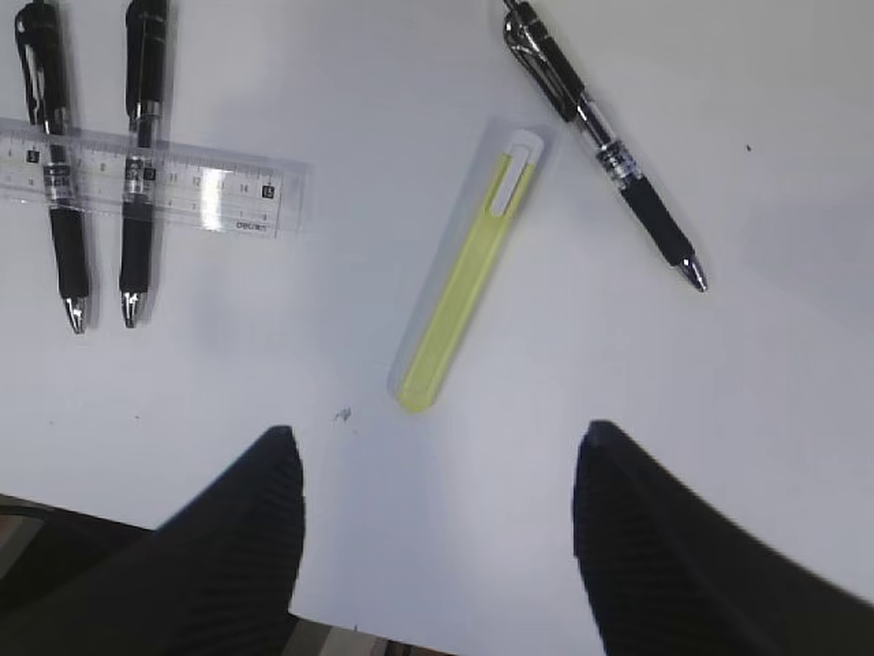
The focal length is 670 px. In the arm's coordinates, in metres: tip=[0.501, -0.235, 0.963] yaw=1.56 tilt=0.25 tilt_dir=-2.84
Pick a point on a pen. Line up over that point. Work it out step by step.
Pen: pixel (526, 34)
Where the gripper would land: (455, 287)
Offset right in the image ≈ 0.028 m
Offset up in the image ≈ 0.102 m
Image right, in the arm's axes = (cos(yaw), sin(yaw)) = (cos(1.56), sin(1.56)) = (0.011, 1.000)
Image up, in the arm's axes = (-sin(yaw), cos(yaw)) = (-1.000, 0.011)
Move = offset right × image right + offset up × image up = 0.028 × (0.011, 1.000) + 0.102 × (-1.000, 0.011) = (-0.102, 0.029) m
New position = tip + move = (0.501, -0.235) + (-0.102, 0.029) = (0.399, -0.206) m
Length of the move = √((-0.102)² + 0.029²) = 0.106 m
Lined up before the move (within 0.02 m)? 0.106 ≥ 0.02, so no
